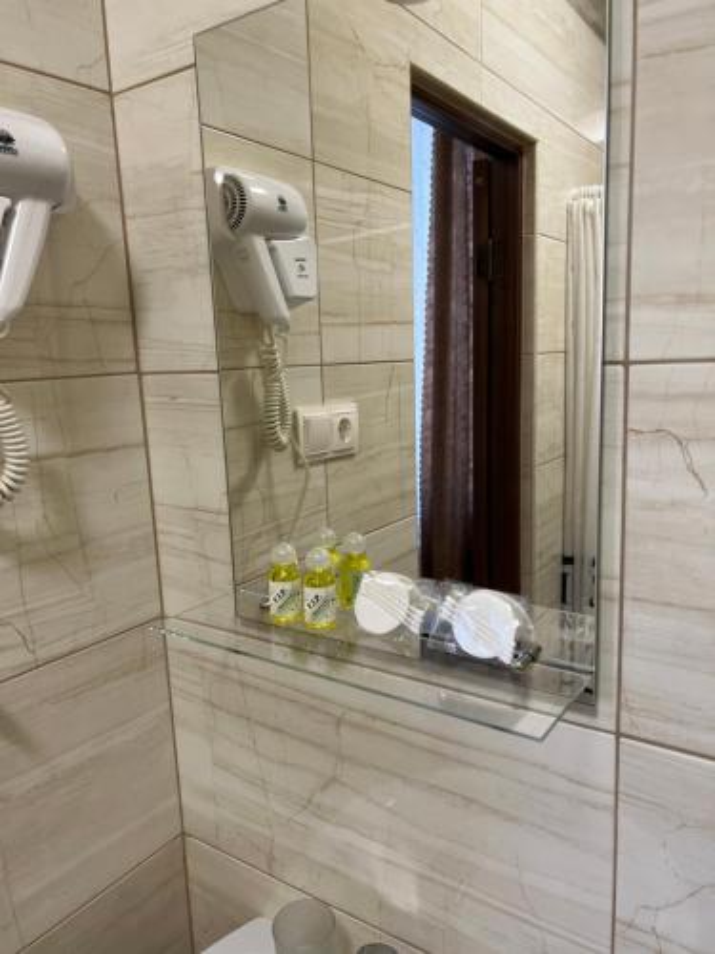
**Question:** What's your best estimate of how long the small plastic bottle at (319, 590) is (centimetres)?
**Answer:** 8.2 centimetres

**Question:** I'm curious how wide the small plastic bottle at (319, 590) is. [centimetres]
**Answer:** 3.1 centimetres

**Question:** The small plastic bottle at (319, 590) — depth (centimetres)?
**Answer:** 96.8 centimetres

